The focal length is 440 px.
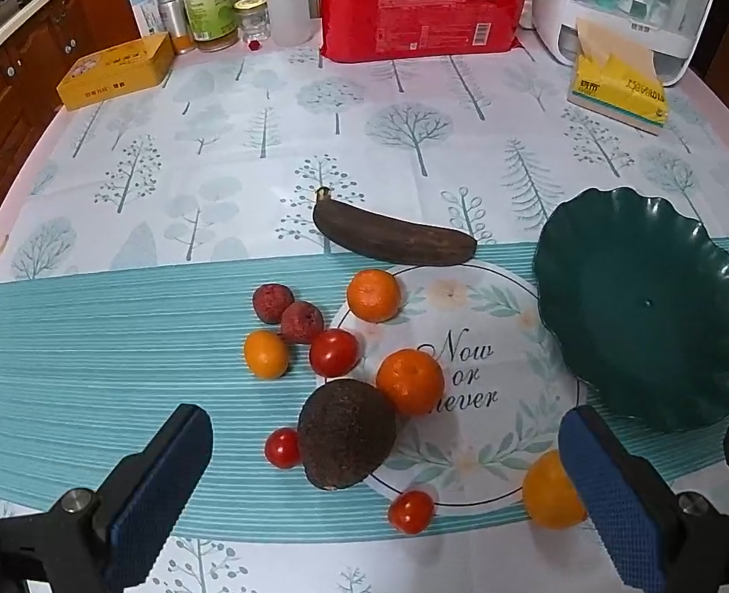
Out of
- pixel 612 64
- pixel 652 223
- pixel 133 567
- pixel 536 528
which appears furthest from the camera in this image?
pixel 612 64

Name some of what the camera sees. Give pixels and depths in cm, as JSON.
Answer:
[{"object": "dark green scalloped plate", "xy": [646, 305], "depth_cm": 32.2}, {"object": "dark avocado", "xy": [344, 433], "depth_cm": 23.7}, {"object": "blackened banana", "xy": [394, 234], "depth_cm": 33.5}, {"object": "tissue pack", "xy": [621, 85], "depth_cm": 42.6}, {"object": "yellow tin", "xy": [118, 71], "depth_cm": 49.9}]

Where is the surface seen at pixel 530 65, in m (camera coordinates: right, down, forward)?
(0.235, -0.330, 0.528)

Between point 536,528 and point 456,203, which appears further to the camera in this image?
point 456,203

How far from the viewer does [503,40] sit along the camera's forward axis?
1.723 ft

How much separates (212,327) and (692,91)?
0.799 meters

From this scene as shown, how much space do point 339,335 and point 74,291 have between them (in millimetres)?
271

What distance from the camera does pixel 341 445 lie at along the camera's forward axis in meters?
0.235

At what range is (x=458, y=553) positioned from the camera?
0.795ft

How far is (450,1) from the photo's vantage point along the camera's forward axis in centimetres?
45.2

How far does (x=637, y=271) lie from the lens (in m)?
0.339

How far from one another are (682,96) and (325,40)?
22.47 inches

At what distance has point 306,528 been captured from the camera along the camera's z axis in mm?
255

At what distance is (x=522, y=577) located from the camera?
0.230 m

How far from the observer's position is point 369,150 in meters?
0.431

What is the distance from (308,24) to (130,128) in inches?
11.73

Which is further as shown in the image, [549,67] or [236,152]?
[549,67]

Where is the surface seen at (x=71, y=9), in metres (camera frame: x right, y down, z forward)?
(-1.287, -1.228, 1.259)
